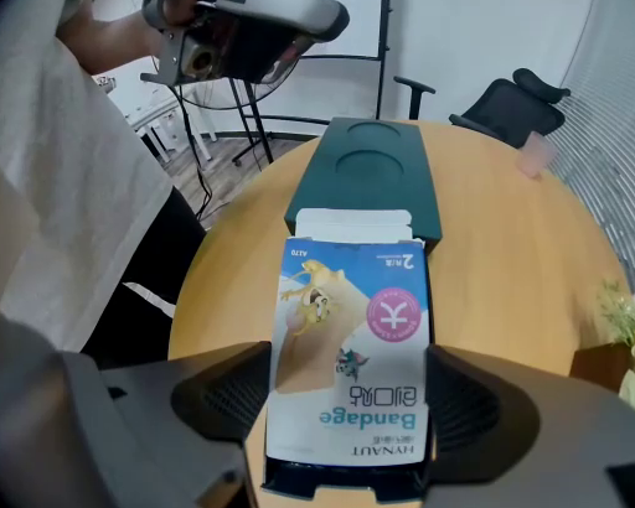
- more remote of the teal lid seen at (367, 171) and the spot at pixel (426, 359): the teal lid seen at (367, 171)
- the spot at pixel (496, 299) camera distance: 0.166 m
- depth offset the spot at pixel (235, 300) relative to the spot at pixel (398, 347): 0.138 m
